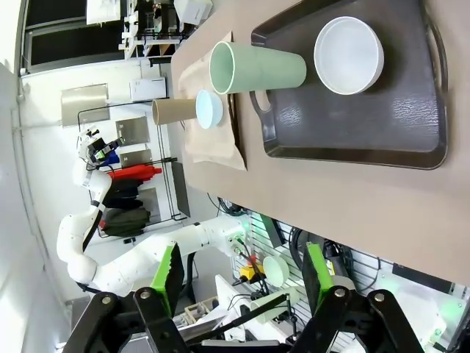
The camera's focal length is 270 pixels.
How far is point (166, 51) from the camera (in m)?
3.332
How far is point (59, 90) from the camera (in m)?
3.318
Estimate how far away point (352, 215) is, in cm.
44.1
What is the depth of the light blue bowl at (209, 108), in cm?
75.2
